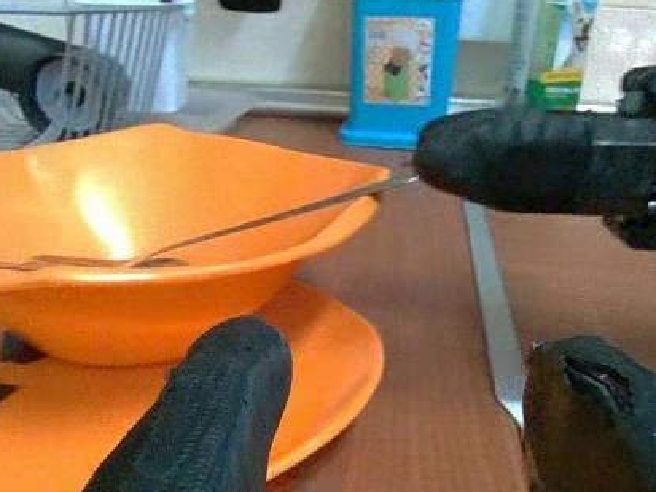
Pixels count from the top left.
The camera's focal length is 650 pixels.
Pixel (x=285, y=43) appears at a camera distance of 0.77 m.
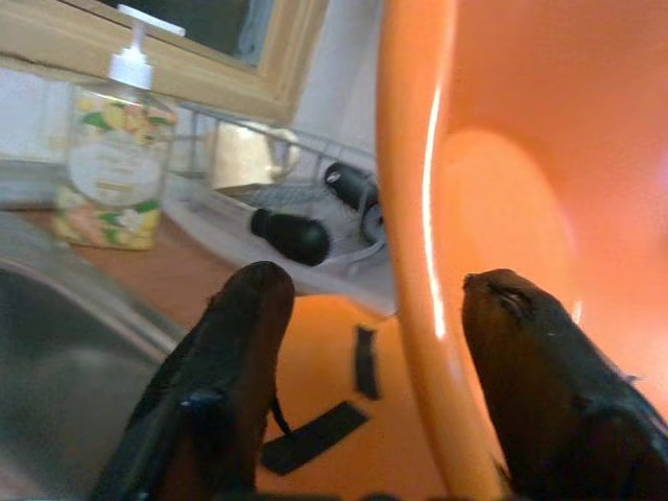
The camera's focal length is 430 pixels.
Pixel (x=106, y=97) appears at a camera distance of 0.32 m.
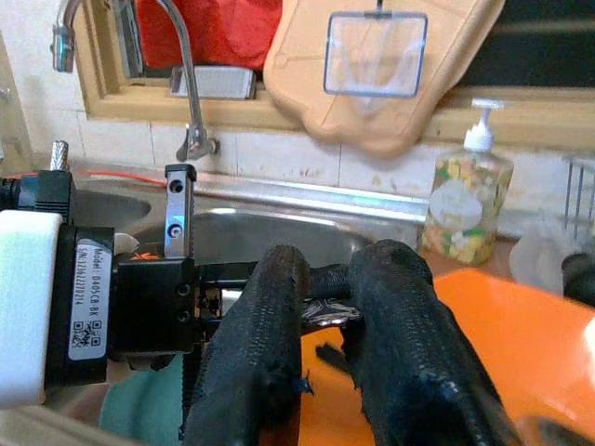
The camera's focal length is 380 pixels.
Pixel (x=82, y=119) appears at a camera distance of 0.79 m.
